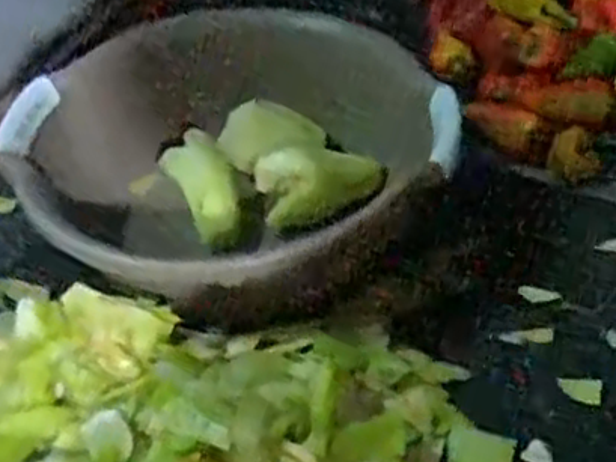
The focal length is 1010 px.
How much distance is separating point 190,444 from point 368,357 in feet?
0.568

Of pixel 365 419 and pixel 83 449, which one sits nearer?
pixel 83 449

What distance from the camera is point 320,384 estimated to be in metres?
0.723

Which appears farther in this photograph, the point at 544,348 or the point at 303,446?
the point at 544,348

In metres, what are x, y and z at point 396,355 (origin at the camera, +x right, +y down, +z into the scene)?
(0.073, 0.102, 0.818)

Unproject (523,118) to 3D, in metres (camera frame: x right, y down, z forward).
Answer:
(0.215, -0.113, 0.998)

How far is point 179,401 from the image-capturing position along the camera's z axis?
2.241ft

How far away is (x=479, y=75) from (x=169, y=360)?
1.674 feet

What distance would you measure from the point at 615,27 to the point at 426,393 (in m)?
0.498

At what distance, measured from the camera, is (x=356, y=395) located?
0.788m

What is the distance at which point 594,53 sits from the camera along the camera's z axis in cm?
103.6

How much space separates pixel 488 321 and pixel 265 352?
19.6cm

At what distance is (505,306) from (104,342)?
0.330 meters

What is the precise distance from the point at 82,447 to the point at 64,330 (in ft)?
0.306

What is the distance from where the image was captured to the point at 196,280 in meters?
0.767

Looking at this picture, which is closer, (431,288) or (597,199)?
(431,288)

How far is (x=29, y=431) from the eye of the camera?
0.705 m

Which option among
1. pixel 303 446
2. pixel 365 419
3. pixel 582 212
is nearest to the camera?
pixel 303 446

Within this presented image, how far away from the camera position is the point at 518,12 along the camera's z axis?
3.557 ft

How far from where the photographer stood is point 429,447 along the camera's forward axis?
2.465 ft

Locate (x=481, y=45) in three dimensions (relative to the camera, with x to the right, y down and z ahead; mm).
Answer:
(184, -197, 1064)

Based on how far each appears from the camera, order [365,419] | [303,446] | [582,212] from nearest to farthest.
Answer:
1. [303,446]
2. [365,419]
3. [582,212]

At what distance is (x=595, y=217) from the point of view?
0.912 meters
